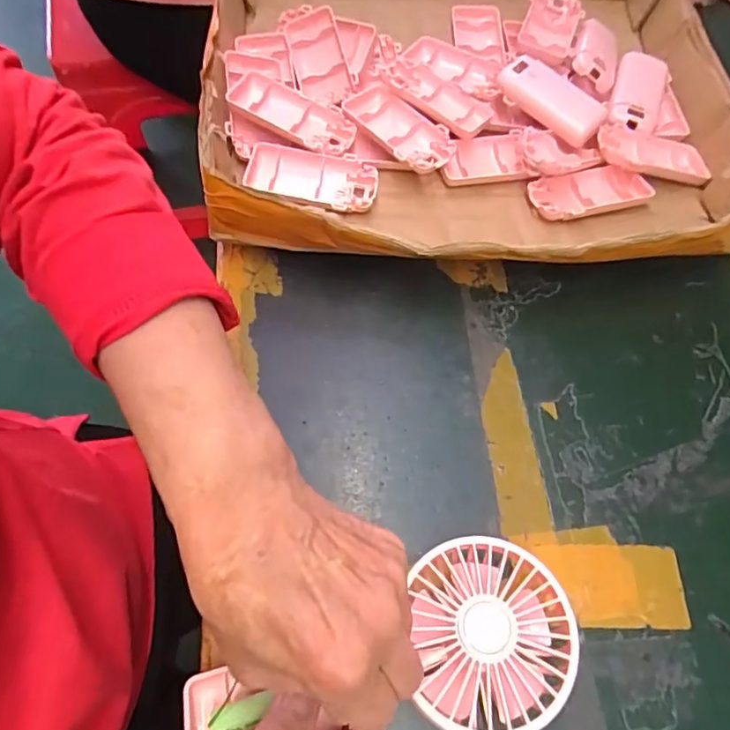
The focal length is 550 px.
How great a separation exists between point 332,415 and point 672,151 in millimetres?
364

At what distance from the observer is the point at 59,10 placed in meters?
0.962

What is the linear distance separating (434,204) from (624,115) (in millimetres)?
182

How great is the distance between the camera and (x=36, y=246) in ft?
0.809

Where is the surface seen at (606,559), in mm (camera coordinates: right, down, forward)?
(144, 116, 318)

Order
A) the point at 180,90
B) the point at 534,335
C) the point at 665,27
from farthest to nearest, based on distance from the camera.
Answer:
the point at 180,90, the point at 665,27, the point at 534,335

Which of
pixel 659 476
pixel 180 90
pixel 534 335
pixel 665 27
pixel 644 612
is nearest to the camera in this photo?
pixel 644 612

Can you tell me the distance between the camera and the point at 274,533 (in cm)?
21.3

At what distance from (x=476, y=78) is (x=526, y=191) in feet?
0.412

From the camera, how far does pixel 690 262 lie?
406mm

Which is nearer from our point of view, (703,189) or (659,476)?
(659,476)

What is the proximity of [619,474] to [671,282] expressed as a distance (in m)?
0.164

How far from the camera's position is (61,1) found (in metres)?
0.943

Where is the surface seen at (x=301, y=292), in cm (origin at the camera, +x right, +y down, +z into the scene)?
(-4.4, -5.3, 39.8)

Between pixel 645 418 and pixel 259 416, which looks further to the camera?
pixel 645 418

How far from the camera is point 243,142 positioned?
0.430 metres

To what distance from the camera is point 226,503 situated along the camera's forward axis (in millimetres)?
215

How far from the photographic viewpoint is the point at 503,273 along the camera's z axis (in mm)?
405

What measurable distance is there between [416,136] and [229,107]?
14.3 cm

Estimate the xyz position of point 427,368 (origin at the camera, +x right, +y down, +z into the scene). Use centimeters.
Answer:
(4.3, 0.3, 37.2)

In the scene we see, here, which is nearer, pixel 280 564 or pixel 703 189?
pixel 280 564

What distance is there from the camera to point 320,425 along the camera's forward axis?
352 millimetres
